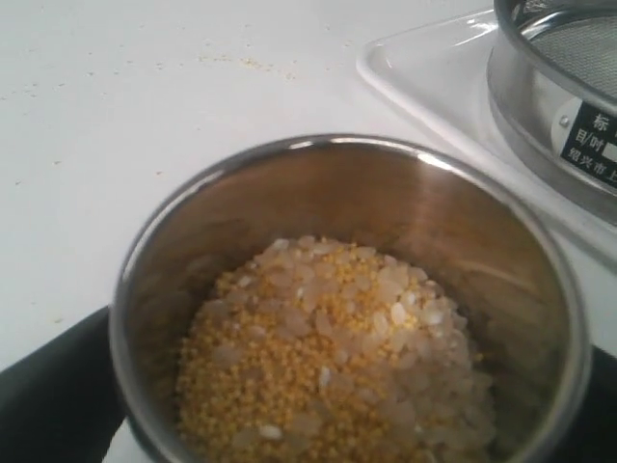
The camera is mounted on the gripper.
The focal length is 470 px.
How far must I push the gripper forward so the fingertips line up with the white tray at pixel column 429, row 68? 174 mm
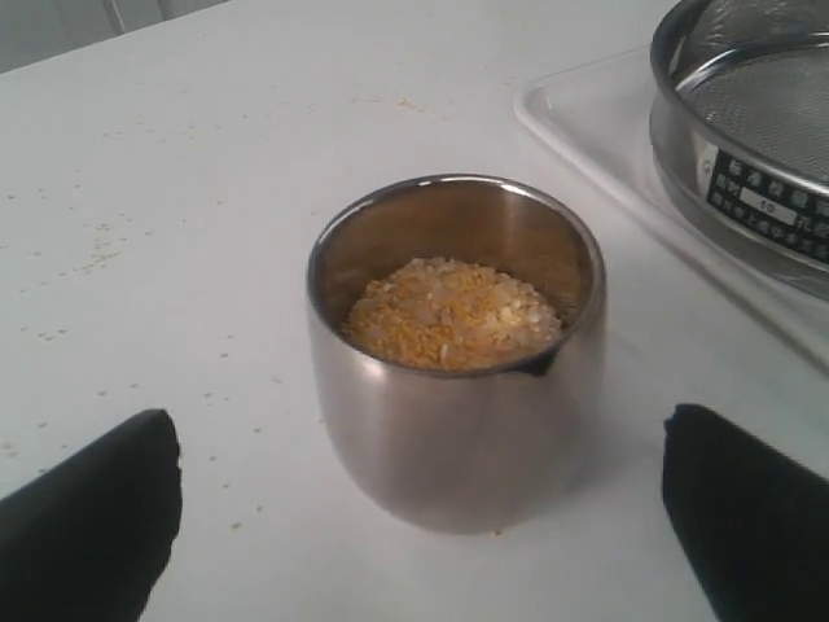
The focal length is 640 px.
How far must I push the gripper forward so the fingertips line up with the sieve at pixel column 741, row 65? 252 mm
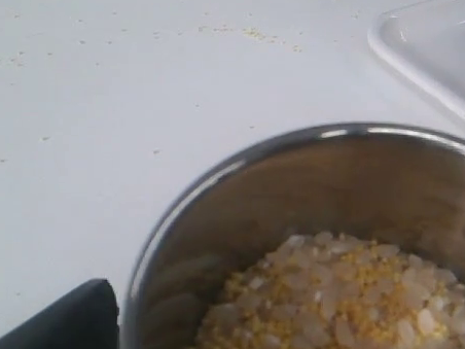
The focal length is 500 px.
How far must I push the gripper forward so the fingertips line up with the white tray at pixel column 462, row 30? 178 mm
